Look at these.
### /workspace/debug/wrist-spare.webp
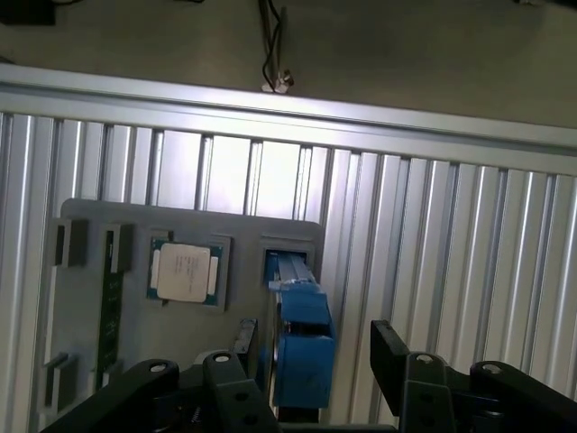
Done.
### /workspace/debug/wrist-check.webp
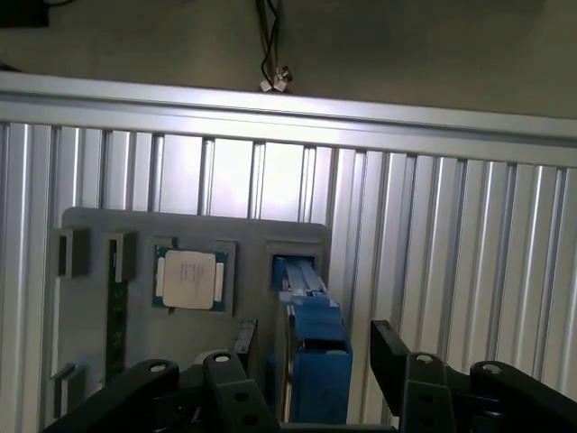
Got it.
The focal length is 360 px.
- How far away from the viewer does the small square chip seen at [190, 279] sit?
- 10.1 inches or so.
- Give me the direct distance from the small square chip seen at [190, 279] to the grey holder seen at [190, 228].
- About 1.5 inches apart.
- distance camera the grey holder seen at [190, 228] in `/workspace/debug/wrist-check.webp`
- Roughly 10.6 inches.
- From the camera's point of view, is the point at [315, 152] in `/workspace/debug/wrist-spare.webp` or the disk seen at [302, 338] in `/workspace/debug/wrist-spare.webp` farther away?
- Looks like the point at [315, 152] in `/workspace/debug/wrist-spare.webp`.
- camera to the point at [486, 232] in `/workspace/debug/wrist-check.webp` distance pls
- Around 11.0 inches.
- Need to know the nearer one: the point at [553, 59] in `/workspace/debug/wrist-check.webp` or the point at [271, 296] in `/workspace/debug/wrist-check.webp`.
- the point at [271, 296] in `/workspace/debug/wrist-check.webp`
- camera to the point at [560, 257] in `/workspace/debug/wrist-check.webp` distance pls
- Looks like 11.1 inches.
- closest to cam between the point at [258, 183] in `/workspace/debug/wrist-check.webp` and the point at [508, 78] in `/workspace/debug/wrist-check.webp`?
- I'd say the point at [258, 183] in `/workspace/debug/wrist-check.webp`.
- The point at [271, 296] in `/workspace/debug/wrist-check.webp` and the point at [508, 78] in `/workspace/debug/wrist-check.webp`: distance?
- My estimate is 46.9 inches.
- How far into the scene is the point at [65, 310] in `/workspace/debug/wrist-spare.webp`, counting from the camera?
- I'd estimate 10.8 inches.
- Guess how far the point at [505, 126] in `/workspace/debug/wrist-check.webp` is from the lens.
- Close to 10.8 inches.
